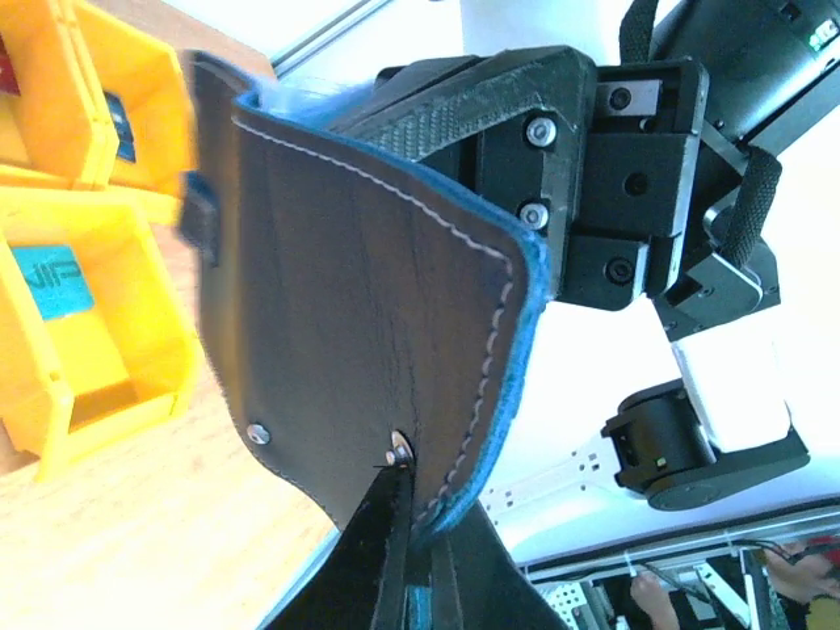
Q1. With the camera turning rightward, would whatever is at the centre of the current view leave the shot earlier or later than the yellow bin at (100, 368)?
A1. later

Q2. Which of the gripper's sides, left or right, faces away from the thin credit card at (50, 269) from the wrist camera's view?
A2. right

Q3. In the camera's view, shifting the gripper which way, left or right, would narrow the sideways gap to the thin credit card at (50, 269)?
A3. left

